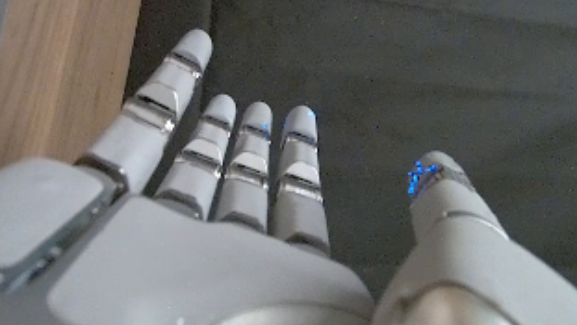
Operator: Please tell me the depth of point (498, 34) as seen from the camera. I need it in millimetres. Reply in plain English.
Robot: The camera is separated from point (498, 34) by 522 mm.
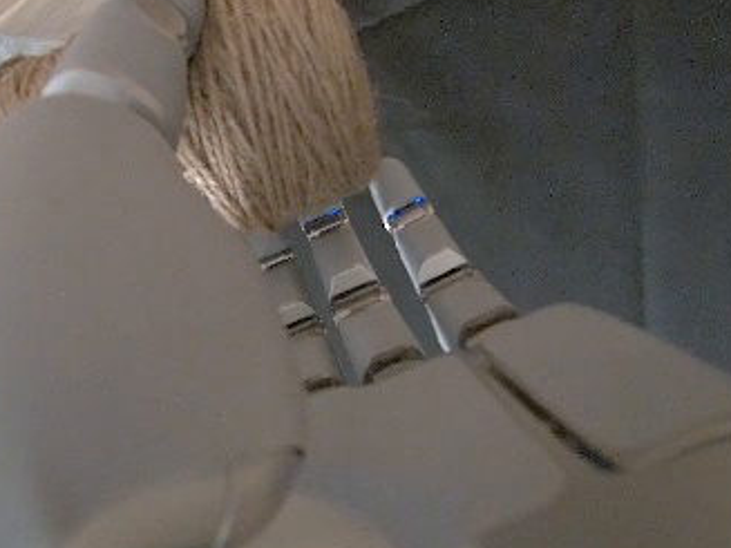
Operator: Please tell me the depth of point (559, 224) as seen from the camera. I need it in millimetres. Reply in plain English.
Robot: The camera is separated from point (559, 224) by 399 mm.
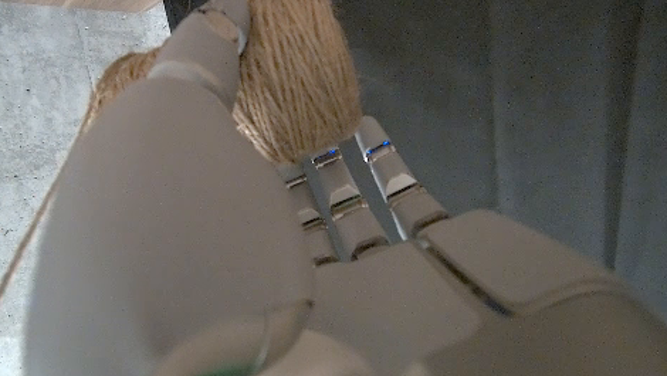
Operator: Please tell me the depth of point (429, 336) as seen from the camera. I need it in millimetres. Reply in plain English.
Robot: The camera is separated from point (429, 336) by 56 mm.
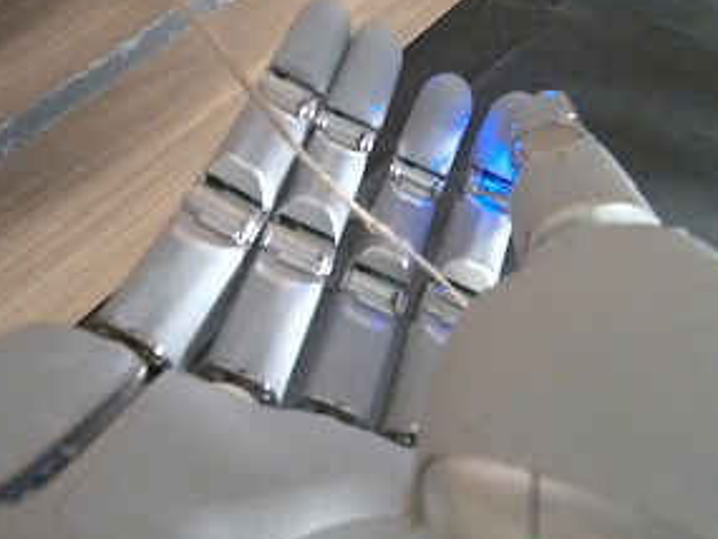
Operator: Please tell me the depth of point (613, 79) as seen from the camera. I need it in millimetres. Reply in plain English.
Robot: The camera is separated from point (613, 79) by 686 mm.
